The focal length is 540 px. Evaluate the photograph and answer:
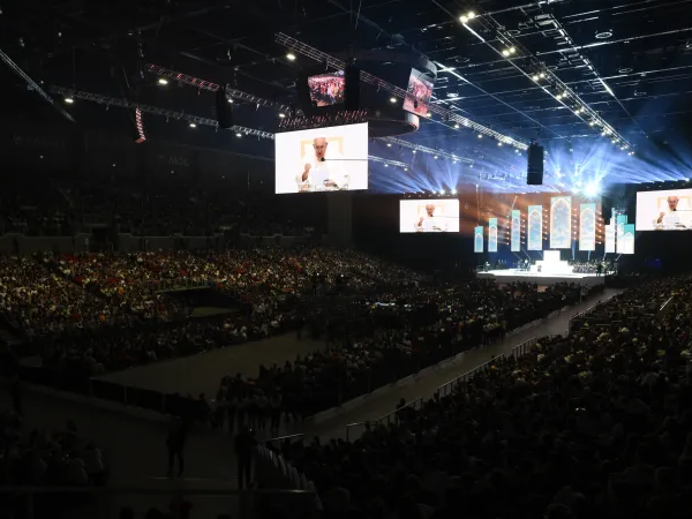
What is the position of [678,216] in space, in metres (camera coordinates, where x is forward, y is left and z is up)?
(27.98, -16.99, 2.21)

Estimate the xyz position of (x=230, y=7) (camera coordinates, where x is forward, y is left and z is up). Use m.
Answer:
(15.62, 3.33, 7.24)

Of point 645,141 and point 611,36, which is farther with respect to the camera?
point 645,141

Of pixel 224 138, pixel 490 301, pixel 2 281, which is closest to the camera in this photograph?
pixel 2 281

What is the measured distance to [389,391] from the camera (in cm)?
1299

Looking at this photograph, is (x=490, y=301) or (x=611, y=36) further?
(x=490, y=301)

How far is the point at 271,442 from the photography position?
8.23 metres

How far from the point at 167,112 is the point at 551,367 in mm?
22726

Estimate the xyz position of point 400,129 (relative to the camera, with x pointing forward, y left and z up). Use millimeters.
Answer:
(23696, -2378, 5640)

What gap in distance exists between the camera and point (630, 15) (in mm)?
15964

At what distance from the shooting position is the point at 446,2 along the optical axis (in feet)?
50.9

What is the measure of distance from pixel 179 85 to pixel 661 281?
26319mm

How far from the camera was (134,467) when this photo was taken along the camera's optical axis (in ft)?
27.1

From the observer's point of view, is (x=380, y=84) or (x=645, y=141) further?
(x=645, y=141)

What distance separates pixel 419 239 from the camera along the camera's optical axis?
41994 millimetres

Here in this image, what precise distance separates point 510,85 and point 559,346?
49.0 feet

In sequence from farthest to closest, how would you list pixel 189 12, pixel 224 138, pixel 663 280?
pixel 224 138
pixel 663 280
pixel 189 12

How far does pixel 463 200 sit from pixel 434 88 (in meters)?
15.9

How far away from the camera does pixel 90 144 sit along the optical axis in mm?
32448

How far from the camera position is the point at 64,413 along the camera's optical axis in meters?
10.9

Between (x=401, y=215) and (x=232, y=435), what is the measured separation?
93.2 feet

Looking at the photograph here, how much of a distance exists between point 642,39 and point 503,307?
408 inches

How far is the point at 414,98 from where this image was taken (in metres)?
20.9
